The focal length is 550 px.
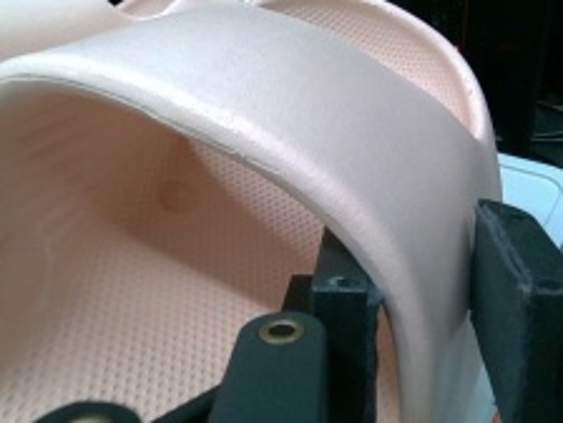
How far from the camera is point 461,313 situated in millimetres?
90

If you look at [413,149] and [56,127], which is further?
[56,127]

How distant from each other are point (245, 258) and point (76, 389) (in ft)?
0.211

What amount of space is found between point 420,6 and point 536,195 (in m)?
1.587

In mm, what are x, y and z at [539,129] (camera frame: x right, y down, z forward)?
(981, -313, 1955)

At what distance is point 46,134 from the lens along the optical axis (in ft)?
0.441

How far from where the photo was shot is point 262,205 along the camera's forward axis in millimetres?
189

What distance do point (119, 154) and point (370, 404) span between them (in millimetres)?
122

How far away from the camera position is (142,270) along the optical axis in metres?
0.173

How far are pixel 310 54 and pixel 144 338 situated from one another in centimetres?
8.9

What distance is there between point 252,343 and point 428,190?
43 millimetres

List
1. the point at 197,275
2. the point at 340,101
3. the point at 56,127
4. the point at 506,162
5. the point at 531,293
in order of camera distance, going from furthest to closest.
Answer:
the point at 506,162 > the point at 197,275 > the point at 56,127 > the point at 340,101 > the point at 531,293

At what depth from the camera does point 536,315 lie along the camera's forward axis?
67 millimetres

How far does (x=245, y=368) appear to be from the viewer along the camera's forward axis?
63mm

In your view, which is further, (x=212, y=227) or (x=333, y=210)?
(x=212, y=227)

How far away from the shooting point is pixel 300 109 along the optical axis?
8.4 cm

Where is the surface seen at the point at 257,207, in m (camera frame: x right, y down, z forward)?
(-0.007, -0.001, 0.190)

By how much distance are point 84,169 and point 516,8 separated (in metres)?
1.576

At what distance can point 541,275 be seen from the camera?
6.9 centimetres

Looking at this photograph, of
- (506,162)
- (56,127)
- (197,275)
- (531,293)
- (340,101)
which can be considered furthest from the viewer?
(506,162)

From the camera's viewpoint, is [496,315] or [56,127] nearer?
[496,315]

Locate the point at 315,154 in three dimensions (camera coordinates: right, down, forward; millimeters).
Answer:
(5, -8, 78)

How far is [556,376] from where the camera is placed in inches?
2.67
